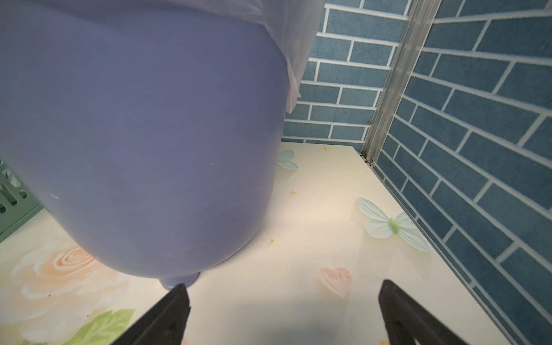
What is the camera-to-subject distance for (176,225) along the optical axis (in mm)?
134

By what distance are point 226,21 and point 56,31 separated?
0.058 meters

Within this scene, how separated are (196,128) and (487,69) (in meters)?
0.392

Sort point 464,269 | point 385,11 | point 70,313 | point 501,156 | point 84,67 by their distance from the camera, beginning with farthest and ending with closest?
point 385,11
point 464,269
point 501,156
point 70,313
point 84,67

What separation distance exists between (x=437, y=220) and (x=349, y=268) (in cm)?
22.8

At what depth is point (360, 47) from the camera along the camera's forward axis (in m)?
0.400

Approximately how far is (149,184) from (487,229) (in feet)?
1.308

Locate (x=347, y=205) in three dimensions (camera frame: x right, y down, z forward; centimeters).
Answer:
(11.9, 4.6, 32.1)

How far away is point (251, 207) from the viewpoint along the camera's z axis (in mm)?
175

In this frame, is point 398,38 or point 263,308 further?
point 398,38

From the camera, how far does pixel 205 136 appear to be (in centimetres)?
10.8

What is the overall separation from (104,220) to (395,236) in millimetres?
325

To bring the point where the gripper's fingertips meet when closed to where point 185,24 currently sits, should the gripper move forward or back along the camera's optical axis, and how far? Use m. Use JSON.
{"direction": "back", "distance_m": 0.019}

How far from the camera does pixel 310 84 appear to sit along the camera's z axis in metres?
0.428

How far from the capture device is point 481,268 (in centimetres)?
27.2

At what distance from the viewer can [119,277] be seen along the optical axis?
0.641 feet

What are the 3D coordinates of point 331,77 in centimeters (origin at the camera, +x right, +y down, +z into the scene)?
(12.1, -20.1, 42.5)

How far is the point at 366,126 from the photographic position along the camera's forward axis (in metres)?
0.496

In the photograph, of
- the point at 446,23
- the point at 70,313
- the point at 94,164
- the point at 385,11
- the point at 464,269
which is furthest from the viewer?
the point at 385,11

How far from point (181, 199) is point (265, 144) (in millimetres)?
67

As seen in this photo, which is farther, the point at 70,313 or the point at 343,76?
the point at 343,76

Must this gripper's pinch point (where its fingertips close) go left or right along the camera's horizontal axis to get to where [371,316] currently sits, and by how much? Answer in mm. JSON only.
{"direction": "right", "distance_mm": 94}

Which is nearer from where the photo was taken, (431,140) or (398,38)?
(431,140)

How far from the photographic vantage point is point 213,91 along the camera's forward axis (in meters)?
0.097

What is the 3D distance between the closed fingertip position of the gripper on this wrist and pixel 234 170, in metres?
0.073

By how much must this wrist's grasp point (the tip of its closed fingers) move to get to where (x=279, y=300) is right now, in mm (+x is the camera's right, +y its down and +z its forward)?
(3, 66, 99)

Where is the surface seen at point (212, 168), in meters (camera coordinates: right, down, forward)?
(-0.040, -0.004, 0.122)
